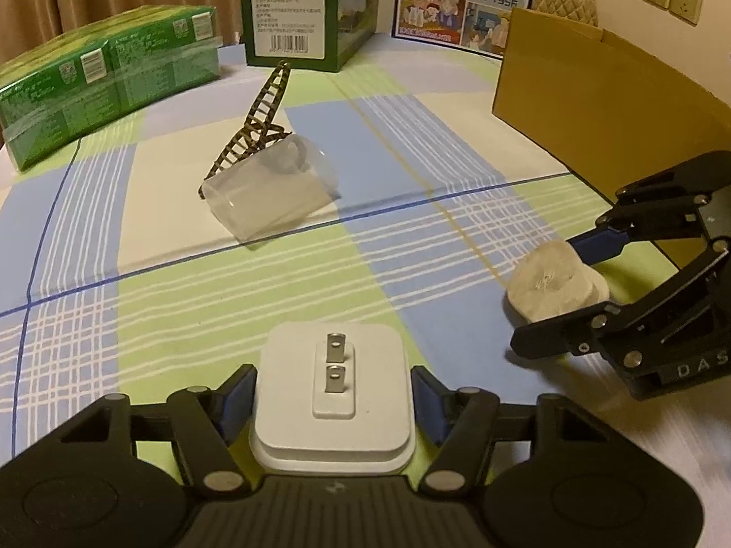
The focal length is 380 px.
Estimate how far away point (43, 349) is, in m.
0.168
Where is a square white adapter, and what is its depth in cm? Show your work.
Pixel: (334, 389)
Opposite edges: (255, 398), (411, 398)
Size in pixels = 411 − 255 = 156 px
Physical size ≈ 5.4 cm
Distance = focal length × physical size / size in pixels = 380 × 5.4 / 156 = 13.2 cm
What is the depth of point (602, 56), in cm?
21.1
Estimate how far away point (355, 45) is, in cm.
46.7
